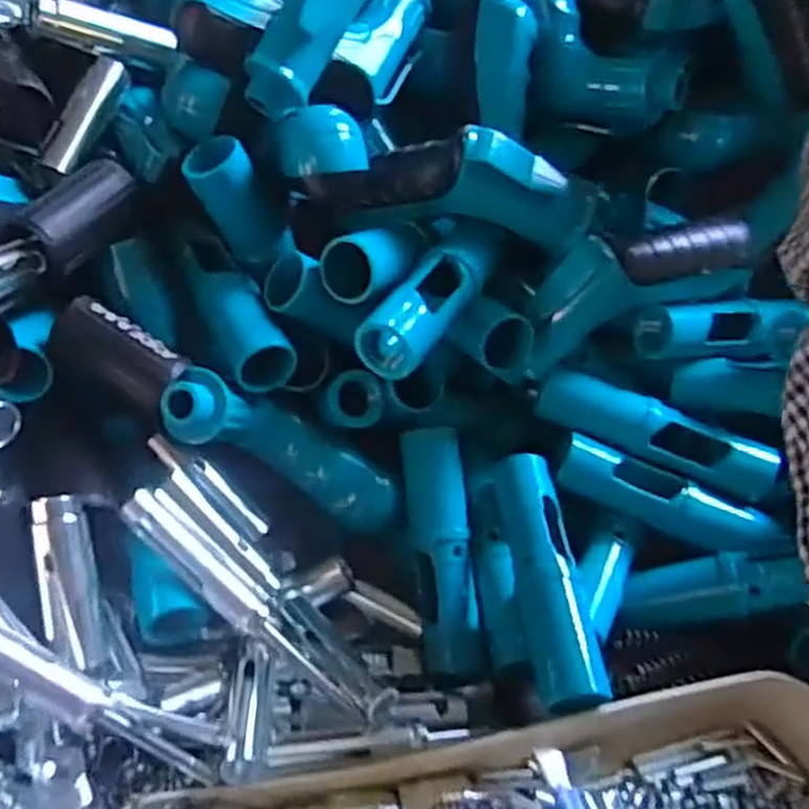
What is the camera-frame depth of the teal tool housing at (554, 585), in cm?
37.2
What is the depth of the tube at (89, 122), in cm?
41.4
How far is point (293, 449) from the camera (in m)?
0.373
